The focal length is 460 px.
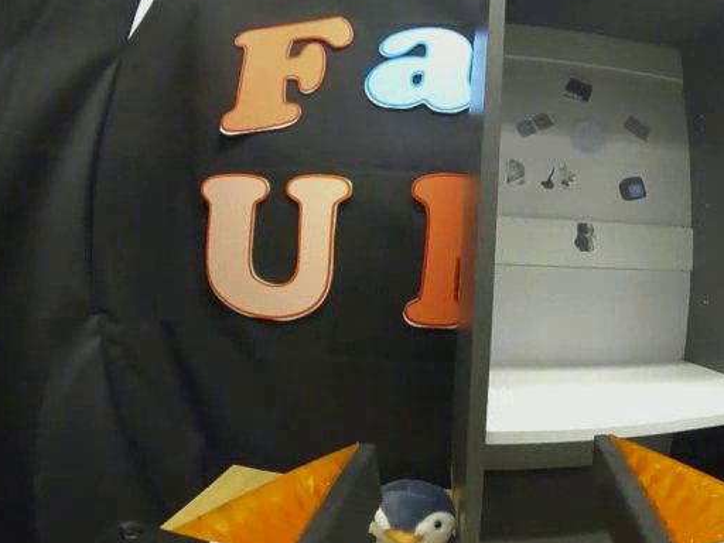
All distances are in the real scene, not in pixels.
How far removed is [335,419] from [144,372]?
1.407 ft

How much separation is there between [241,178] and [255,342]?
362 mm

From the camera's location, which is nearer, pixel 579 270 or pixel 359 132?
pixel 579 270

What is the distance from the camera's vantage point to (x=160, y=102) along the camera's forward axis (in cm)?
87.3

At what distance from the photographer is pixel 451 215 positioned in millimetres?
801

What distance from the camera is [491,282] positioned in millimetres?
345

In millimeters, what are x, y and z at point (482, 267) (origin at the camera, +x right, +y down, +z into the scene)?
(95, -3, 346)

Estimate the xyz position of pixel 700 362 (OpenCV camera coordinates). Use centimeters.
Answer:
(46.5, 16.1, 49.6)

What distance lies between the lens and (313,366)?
2.814 ft

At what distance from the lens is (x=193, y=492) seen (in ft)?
2.895

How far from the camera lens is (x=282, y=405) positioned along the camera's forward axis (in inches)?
34.37

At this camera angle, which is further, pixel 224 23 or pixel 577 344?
pixel 224 23

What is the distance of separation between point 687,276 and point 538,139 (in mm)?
334

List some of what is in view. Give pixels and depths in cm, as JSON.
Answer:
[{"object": "cabinet", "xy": [621, 224], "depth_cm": 55.9}]

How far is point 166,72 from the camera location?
869mm

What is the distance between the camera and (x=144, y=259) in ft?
2.952

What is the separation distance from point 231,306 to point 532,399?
0.627 metres
